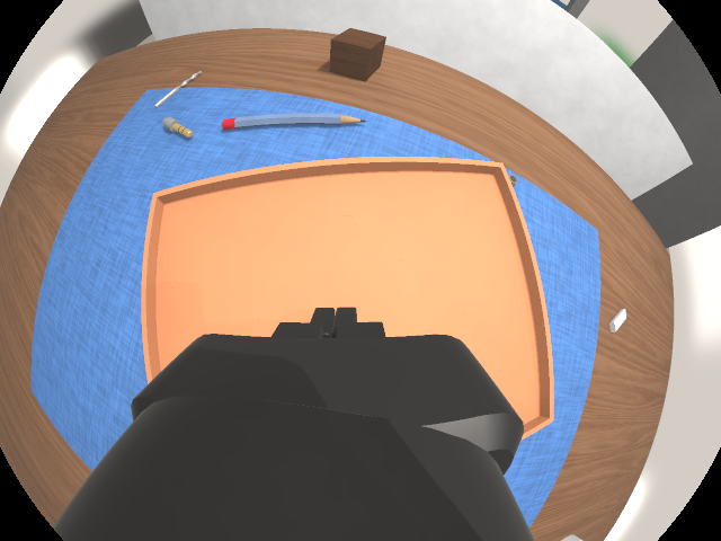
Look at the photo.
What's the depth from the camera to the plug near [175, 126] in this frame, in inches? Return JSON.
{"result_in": 5.9}

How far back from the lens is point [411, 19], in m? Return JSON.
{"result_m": 0.283}

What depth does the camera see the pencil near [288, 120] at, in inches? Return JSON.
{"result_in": 6.3}

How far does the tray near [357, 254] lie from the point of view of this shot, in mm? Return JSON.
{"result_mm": 146}

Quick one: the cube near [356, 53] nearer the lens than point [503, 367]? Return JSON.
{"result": false}

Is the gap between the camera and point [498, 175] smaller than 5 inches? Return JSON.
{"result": false}

